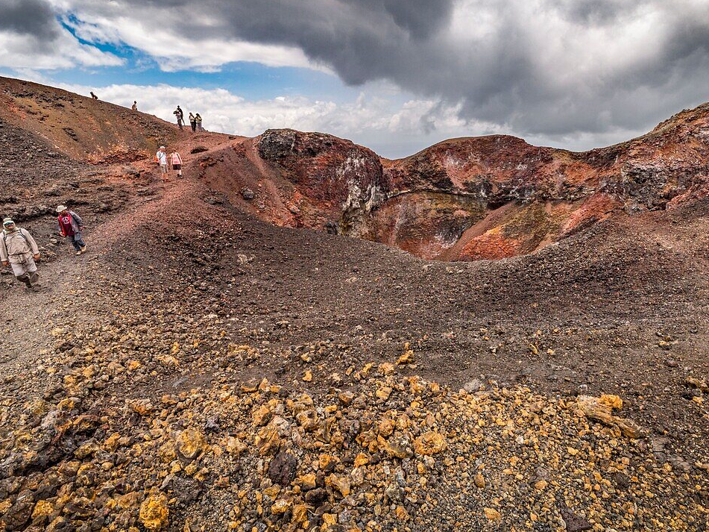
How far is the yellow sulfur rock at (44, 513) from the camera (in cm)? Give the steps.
Opposite edges: (41, 500), (41, 523)
Actual size ≈ 27.0 cm
Size in the image = 523 - 500 = 23 px
Focal length ≈ 330 px
Depth = focal length × actual size / size in the image = 330 × 27.0 / 23 = 387.4 cm
